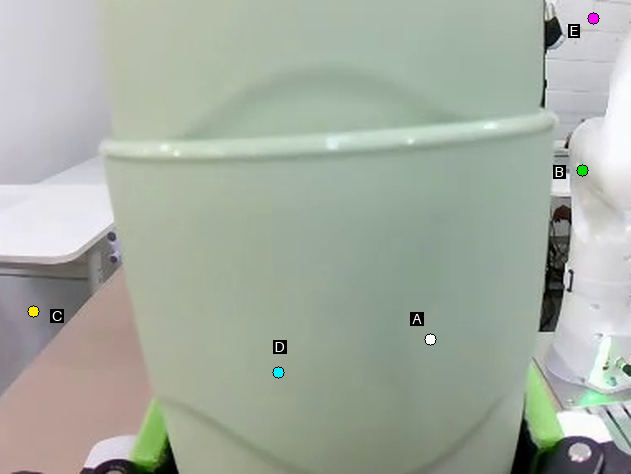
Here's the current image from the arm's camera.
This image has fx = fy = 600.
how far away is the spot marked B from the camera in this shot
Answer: 31.9 inches
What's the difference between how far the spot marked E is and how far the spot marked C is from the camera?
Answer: 36.9 inches
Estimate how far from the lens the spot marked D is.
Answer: 3.1 inches
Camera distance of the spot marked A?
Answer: 3.1 inches
